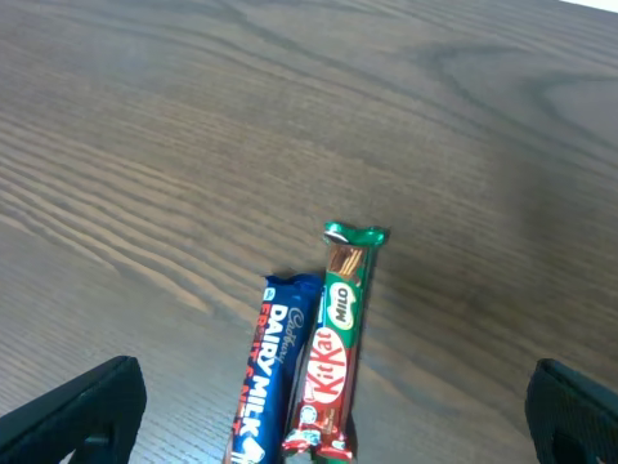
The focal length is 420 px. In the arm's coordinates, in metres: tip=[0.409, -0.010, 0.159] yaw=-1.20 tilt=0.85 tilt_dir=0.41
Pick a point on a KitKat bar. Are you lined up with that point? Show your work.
KitKat bar: pixel (326, 380)
Going straight down, the gripper lands at: (341, 396)
Error right in the image ~ -0.008 m
Error up in the image ~ 0.008 m
Image right, in the arm's axes = (cos(yaw), sin(yaw)) = (cos(-1.20), sin(-1.20)) = (0.362, -0.932)
Image up, in the arm's axes = (-sin(yaw), cos(yaw)) = (0.932, 0.362)
Move = error right * image right + error up * image up = -0.008 * (0.362, -0.932) + 0.008 * (0.932, 0.362) = (0.005, 0.010) m
Goal = tip + move = (0.409, -0.010) + (0.005, 0.010) = (0.414, 0.000) m
Distance to move = sqrt(0.005**2 + 0.010**2) = 0.011 m
Lined up (within 0.02 m)? 0.011 < 0.02, so yes
